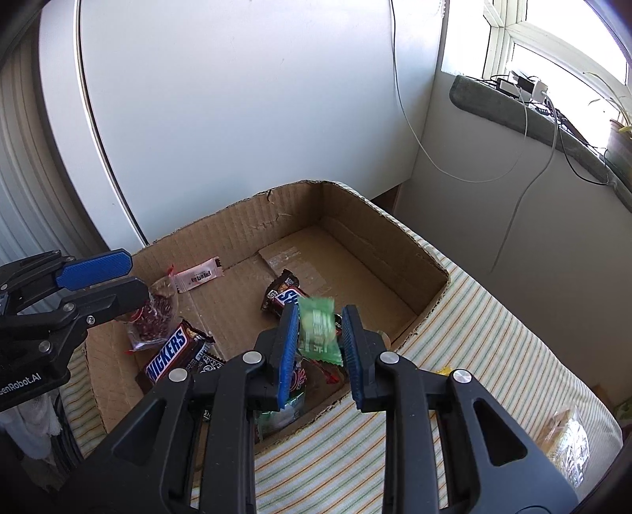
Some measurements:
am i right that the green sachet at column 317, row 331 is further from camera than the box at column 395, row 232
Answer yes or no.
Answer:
No
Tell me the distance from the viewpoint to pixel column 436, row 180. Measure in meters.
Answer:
Pixel column 436, row 180 is at a depth of 0.554 meters.
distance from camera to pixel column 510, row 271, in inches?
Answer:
Pixel column 510, row 271 is at a depth of 18.3 inches.
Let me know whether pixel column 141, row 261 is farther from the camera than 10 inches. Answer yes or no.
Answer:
No
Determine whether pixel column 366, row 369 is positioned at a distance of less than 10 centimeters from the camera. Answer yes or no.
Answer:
Yes
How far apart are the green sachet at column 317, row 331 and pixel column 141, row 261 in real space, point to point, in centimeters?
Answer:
The actual distance between the green sachet at column 317, row 331 and pixel column 141, row 261 is close to 16.3 centimeters.
